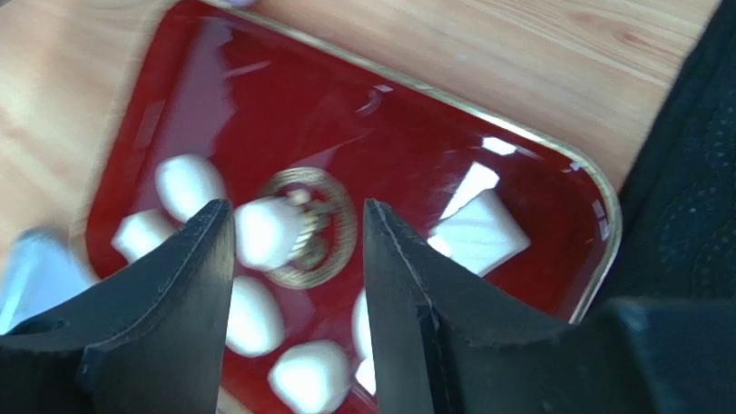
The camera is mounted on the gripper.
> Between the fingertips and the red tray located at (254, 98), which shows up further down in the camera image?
The fingertips.
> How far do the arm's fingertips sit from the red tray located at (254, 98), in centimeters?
15 centimetres.
